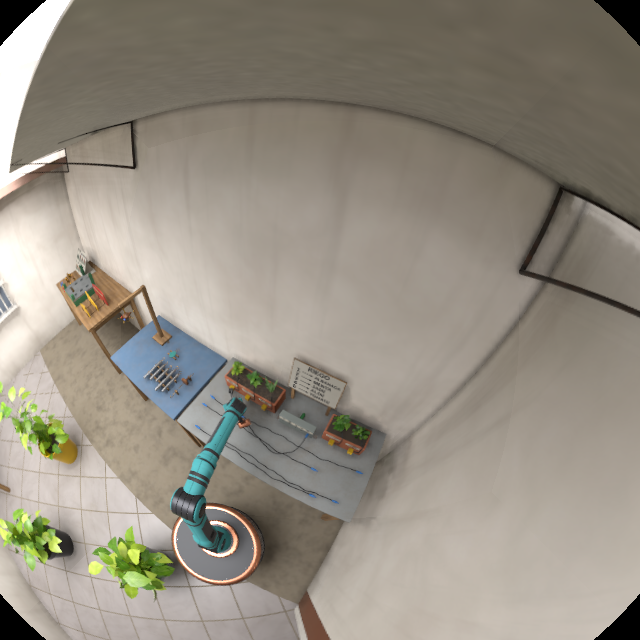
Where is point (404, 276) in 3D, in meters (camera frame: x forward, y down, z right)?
(0.806, -0.145, 0.282)

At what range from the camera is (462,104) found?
0.684ft

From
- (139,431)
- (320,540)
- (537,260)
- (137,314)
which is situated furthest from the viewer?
(137,314)

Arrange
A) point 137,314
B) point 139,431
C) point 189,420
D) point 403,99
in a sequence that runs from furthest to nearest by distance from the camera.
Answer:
point 137,314 → point 139,431 → point 189,420 → point 403,99

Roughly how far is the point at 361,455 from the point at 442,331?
90.2 centimetres

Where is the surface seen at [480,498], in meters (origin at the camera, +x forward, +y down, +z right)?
(0.449, 0.462, 0.415)

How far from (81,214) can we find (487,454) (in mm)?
3755

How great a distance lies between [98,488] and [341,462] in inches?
86.80

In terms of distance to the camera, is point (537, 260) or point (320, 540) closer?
point (537, 260)

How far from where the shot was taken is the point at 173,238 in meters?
1.235

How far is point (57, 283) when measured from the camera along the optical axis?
1.951 metres

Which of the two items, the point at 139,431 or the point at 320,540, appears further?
the point at 139,431

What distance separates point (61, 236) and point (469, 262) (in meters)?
4.062

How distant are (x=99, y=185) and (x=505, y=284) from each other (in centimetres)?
266.1

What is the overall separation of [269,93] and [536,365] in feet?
3.342

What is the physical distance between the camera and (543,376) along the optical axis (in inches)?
17.65

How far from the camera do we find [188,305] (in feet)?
5.208

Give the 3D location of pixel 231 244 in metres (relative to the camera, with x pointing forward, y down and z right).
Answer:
(1.067, -0.341, -0.400)

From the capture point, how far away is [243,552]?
1030 mm

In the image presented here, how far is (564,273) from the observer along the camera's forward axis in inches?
18.25

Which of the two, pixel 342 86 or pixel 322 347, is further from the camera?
pixel 322 347

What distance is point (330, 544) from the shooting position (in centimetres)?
143.1

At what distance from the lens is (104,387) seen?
1.989 m
